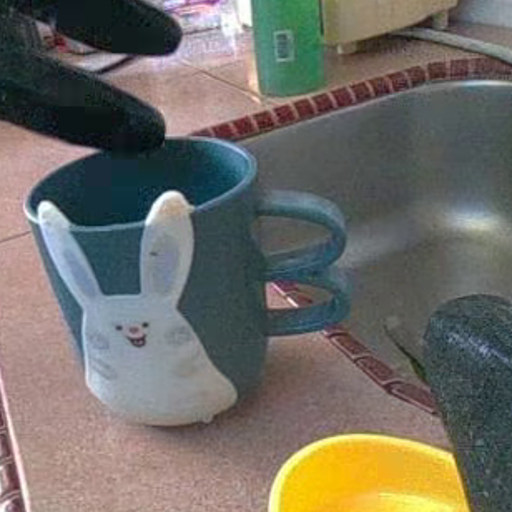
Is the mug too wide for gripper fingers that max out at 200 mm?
No
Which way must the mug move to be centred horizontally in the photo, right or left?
Right
